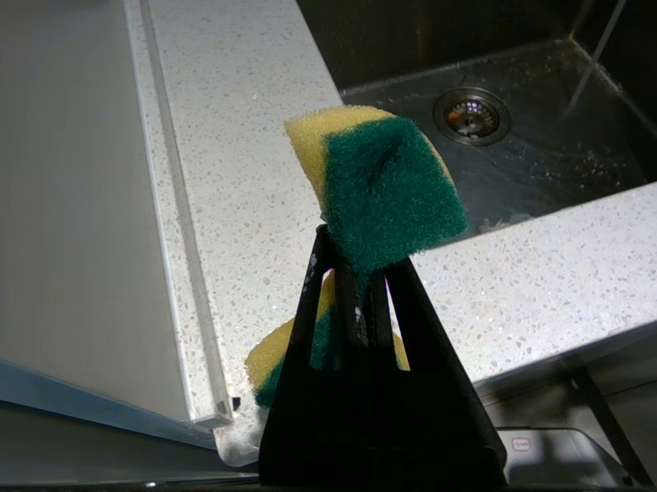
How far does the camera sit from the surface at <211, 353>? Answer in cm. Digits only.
28.0
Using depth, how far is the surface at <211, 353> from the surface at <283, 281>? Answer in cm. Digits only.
7.5
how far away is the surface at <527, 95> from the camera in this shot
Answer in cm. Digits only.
70.5
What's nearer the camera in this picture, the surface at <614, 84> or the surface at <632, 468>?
surface at <614, 84>
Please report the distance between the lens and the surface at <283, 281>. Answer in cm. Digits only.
32.6
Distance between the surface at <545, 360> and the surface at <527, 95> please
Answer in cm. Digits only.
54.2
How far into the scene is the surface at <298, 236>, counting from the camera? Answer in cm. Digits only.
34.4
